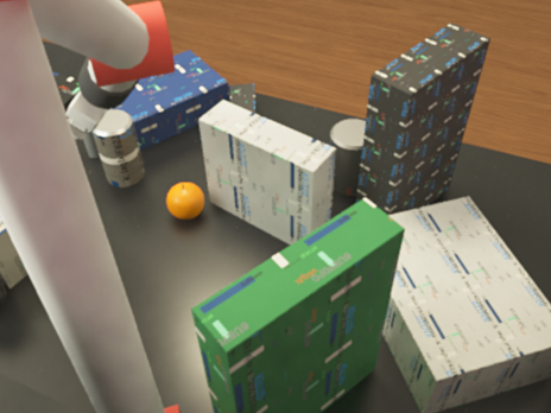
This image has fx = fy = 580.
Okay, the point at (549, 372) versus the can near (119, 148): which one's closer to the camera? point at (549, 372)
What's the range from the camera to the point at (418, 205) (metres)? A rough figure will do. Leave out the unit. 0.91
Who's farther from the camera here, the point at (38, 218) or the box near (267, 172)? box near (267, 172)
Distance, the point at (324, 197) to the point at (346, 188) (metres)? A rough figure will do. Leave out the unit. 0.13
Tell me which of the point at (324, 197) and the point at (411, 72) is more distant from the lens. point at (324, 197)
